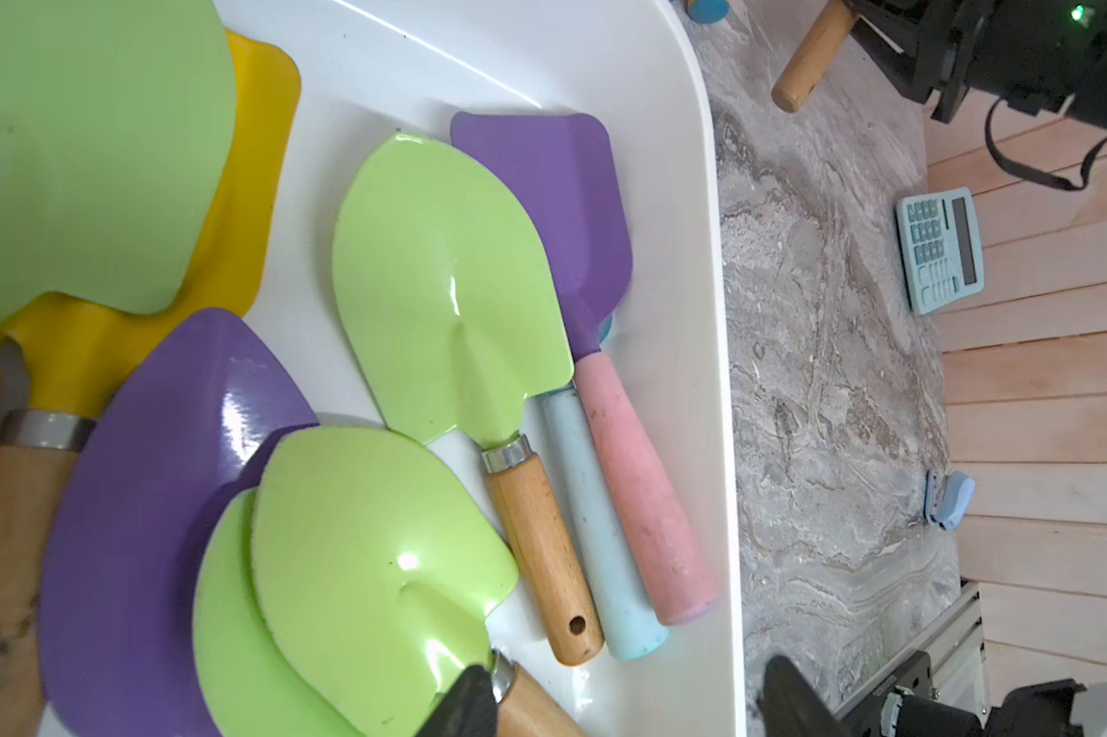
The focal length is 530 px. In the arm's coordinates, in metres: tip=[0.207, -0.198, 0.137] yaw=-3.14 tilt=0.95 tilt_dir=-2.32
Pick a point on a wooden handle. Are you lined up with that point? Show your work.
Wooden handle: pixel (540, 541)
Spot straight below the gripper: (398, 592)
Offset right in the picture ≈ 0.047 m
Offset up in the picture ≈ 0.012 m
Picture right, in the arm's axes = (cos(yaw), sin(yaw)) = (cos(-3.14), sin(-3.14)) = (-1.000, -0.002)
Picture up, in the arm's axes = (-sin(yaw), cos(yaw)) = (0.002, -1.000)
Move = offset right × picture right + offset up × picture up = 0.047 × (-1.000, -0.002) + 0.012 × (0.002, -1.000) = (-0.047, -0.012) m
Target = tip + move = (0.207, -0.198) + (-0.047, -0.012) = (0.160, -0.210) m
Length of the move = √((-0.047)² + (-0.012)²) = 0.049 m
Lined up (within 0.02 m)? 0.049 ≥ 0.02, so no
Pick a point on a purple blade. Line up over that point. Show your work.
Purple blade: pixel (194, 423)
Spot straight below the gripper: (398, 592)
Offset right in the picture ≈ -0.058 m
Offset up in the picture ≈ 0.047 m
Picture right, in the arm's axes = (cos(yaw), sin(yaw)) = (cos(-3.14), sin(-3.14)) = (-1.000, -0.002)
Picture up, in the arm's axes = (-sin(yaw), cos(yaw)) = (0.002, -1.000)
Move = offset right × picture right + offset up × picture up = -0.058 × (-1.000, -0.002) + 0.047 × (0.002, -1.000) = (0.058, -0.047) m
Target = tip + move = (0.207, -0.198) + (0.058, -0.047) = (0.265, -0.245) m
Length of the move = √(0.058² + (-0.047)²) = 0.075 m
Lined up to begin with (within 0.02 m)? 0.075 ≥ 0.02, so no
